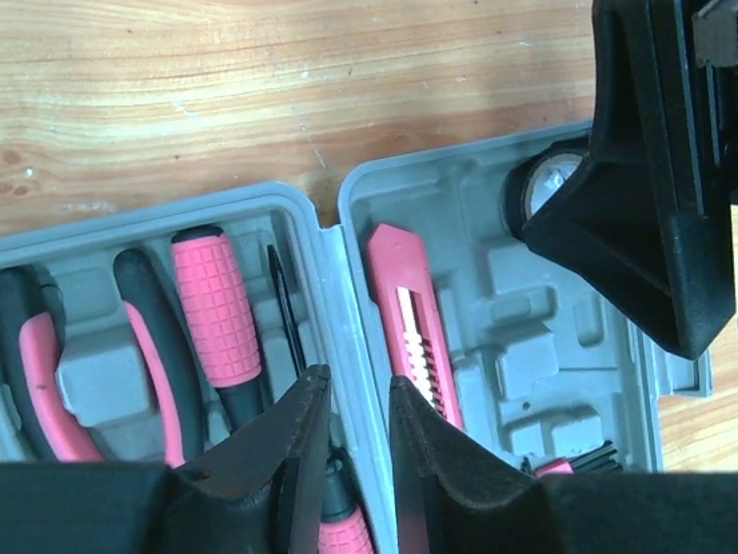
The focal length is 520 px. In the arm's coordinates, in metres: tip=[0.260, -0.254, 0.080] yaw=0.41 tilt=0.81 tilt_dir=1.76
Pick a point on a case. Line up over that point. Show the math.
Case: at (558, 375)
Where the gripper would land: (331, 359)
Gap right in the image ~ 0.103 m
Gap up in the image ~ -0.011 m
Image right, in the arm's axes = (cos(yaw), sin(yaw)) = (cos(0.41), sin(0.41)) = (0.917, 0.399)
Image up, in the arm's axes = (-sin(yaw), cos(yaw)) = (-0.399, 0.917)
Move = gap right * image right + gap up * image up = 0.103 * (0.917, 0.399) + (-0.011) * (-0.399, 0.917) = (0.099, 0.031) m
New position = tip + move = (0.260, -0.254) + (0.099, 0.031) = (0.359, -0.223) m
Length of the move = sqrt(0.099**2 + 0.031**2) = 0.104 m
Already lined up (within 0.02 m)? 0.104 >= 0.02, so no
